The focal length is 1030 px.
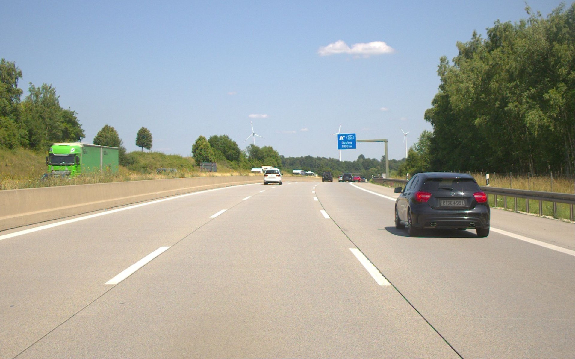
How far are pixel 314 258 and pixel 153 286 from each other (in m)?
4.69

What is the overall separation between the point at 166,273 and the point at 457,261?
16.9 feet

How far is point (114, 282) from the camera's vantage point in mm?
13294

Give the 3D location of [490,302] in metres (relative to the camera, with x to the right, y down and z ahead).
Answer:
(2.34, 1.44, 11.72)

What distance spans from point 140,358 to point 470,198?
45.2ft

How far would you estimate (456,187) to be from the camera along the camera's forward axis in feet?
69.2

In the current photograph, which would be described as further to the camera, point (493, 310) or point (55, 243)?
point (55, 243)

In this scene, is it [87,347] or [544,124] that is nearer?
[87,347]

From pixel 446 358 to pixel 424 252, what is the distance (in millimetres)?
10260

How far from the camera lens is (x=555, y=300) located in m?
12.0

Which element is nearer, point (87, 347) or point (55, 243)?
point (87, 347)

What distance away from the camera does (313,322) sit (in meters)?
10.1

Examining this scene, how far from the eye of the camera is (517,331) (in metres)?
9.68

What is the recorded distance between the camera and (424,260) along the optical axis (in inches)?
666

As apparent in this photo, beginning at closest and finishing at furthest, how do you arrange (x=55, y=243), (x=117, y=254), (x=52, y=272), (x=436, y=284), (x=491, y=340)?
(x=491, y=340)
(x=436, y=284)
(x=52, y=272)
(x=117, y=254)
(x=55, y=243)

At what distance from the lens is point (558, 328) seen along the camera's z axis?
9.96 meters

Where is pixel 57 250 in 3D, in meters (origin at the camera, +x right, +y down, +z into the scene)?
(-4.03, 1.31, 18.10)

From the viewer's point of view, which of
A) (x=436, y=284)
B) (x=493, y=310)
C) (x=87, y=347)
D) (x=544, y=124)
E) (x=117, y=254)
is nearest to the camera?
(x=87, y=347)

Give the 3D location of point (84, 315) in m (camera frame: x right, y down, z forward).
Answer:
(-2.03, 1.40, 10.36)

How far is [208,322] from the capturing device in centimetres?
1006

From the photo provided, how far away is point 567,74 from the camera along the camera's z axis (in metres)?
71.6

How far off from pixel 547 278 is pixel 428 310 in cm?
390

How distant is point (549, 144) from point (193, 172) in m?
28.2
